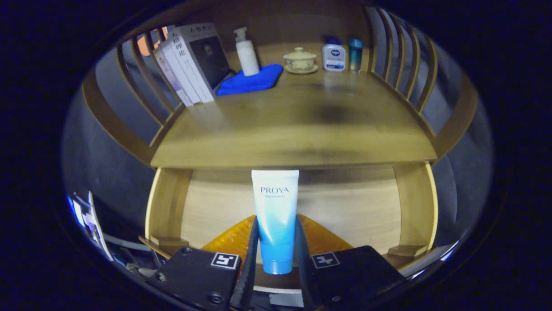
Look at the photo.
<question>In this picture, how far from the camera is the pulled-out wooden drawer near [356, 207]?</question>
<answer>The camera is 21.9 cm from the pulled-out wooden drawer near [356, 207].</answer>
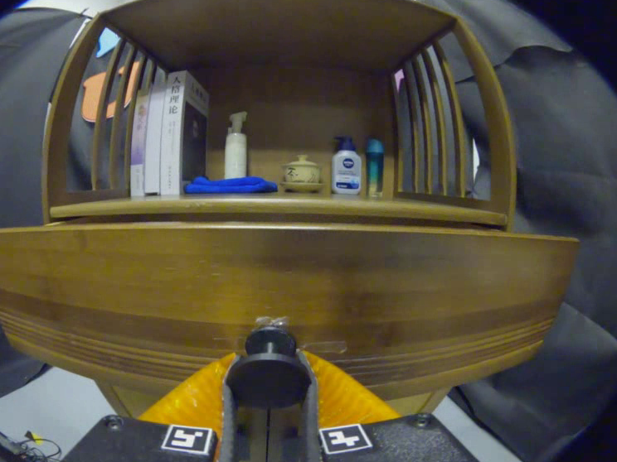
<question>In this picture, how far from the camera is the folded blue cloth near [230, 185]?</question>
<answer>The camera is 42.8 cm from the folded blue cloth near [230, 185].</answer>
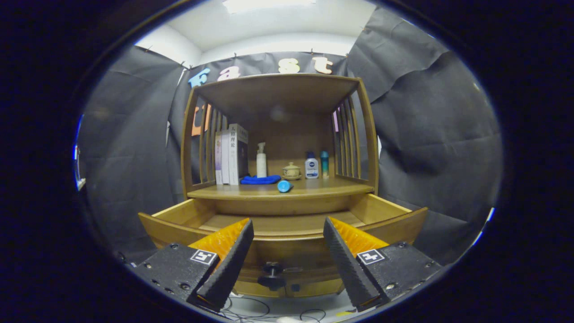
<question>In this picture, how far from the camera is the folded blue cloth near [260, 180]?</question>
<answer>The camera is 54.7 cm from the folded blue cloth near [260, 180].</answer>
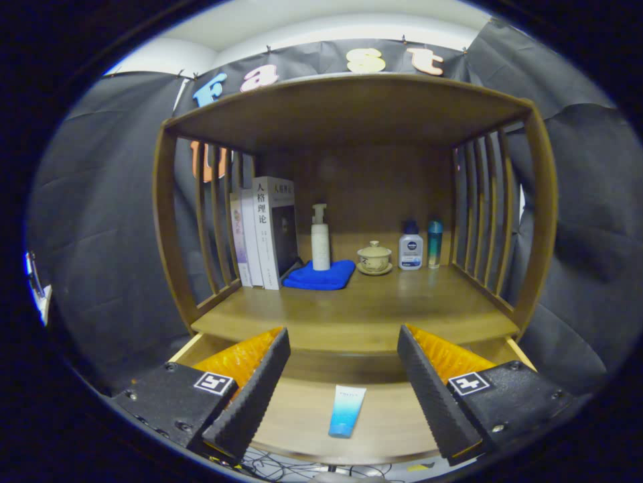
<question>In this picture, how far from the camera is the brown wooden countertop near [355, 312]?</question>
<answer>The camera is 33.9 cm from the brown wooden countertop near [355, 312].</answer>
